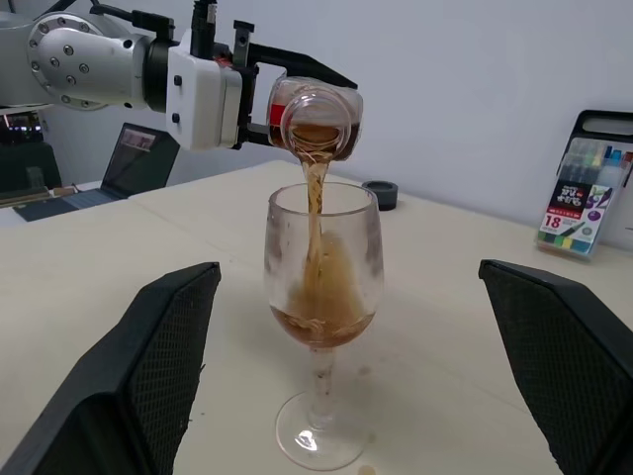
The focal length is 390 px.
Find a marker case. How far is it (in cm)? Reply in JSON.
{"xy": [580, 186], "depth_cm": 50.9}
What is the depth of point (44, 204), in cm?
86.8
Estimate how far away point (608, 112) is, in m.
0.51
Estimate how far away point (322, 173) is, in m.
0.21
